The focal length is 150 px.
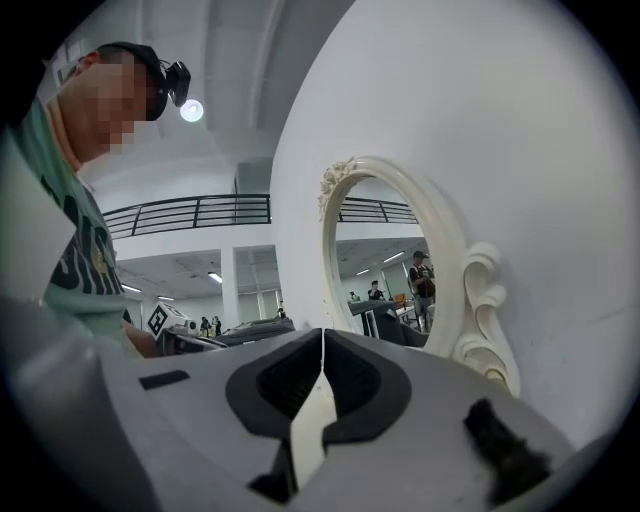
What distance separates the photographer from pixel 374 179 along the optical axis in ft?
1.165

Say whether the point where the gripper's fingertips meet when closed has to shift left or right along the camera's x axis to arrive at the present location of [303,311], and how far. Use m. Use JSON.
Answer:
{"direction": "left", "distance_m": 0.155}

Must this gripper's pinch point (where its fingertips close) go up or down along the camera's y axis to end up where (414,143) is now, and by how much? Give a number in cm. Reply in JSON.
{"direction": "up", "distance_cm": 27.0}

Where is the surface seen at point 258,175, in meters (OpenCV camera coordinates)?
(-1.963, -2.459, 4.073)

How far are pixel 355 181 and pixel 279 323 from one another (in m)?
1.043

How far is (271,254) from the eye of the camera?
3.375 metres

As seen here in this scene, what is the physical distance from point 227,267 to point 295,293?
5.642ft

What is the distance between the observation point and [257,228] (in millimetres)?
2838

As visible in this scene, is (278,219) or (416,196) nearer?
(416,196)

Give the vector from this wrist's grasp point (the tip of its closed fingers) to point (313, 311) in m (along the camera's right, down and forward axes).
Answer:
(-0.054, 0.298, 0.818)

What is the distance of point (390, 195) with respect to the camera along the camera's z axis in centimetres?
32.6

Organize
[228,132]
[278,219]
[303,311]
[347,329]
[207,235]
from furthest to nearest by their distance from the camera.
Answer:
1. [228,132]
2. [207,235]
3. [278,219]
4. [303,311]
5. [347,329]

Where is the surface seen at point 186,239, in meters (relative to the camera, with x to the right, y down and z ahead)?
(-2.533, -0.311, 2.233)

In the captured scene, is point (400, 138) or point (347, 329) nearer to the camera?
point (400, 138)

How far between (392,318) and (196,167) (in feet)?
18.369

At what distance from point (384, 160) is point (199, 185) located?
4.708 m

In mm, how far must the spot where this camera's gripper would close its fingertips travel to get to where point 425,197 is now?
266

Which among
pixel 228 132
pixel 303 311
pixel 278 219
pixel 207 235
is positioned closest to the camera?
pixel 303 311

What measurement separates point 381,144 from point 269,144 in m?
4.548

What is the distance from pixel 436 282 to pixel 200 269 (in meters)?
4.760

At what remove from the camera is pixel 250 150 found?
3468 millimetres

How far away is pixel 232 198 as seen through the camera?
3.125 metres

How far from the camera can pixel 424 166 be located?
218mm

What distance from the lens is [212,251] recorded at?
2.404 meters

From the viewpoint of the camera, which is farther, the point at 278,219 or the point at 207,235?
the point at 207,235

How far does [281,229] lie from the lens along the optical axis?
71.69 inches

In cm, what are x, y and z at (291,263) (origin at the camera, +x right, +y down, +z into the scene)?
(-30.2, 7.0, 142.4)
